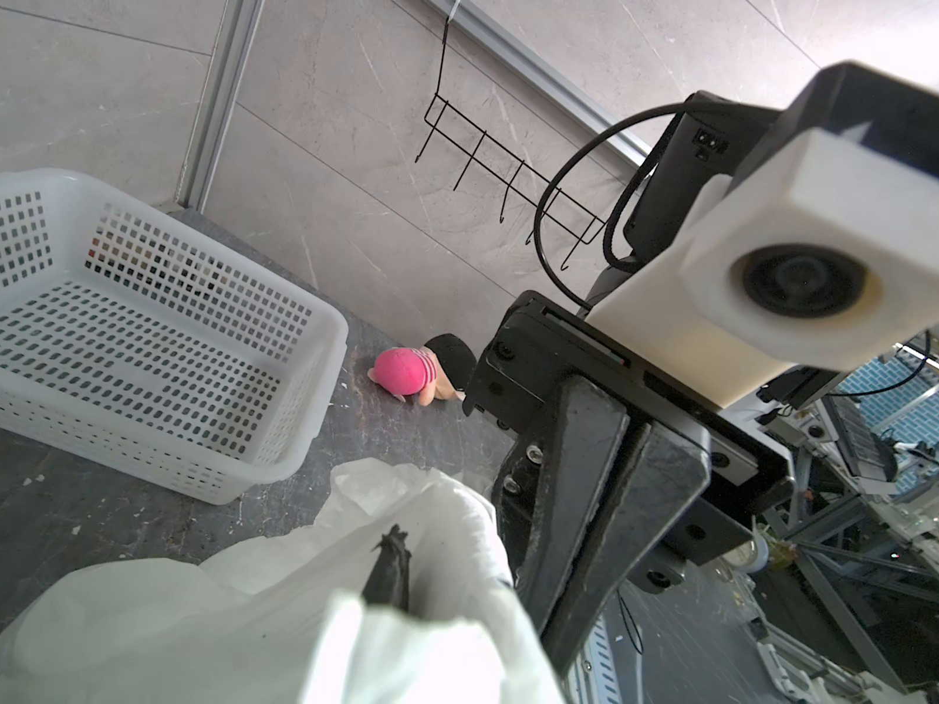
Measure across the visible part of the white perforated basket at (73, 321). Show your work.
Physical span ≈ 25.9 cm
Opposite edges: (49, 444), (139, 201)
Apparent span = √((139 - 49)² + (444 - 201)²) = 259 px
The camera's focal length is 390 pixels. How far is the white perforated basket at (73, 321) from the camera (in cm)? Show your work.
Depth = focal length · physical span / apparent span = 390 · 25.9 / 259 = 39.0 cm
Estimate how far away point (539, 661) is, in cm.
6.5
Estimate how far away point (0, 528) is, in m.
0.280
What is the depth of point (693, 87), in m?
0.595
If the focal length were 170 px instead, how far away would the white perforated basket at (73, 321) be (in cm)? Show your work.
Depth = focal length · physical span / apparent span = 170 · 25.9 / 259 = 17.0 cm
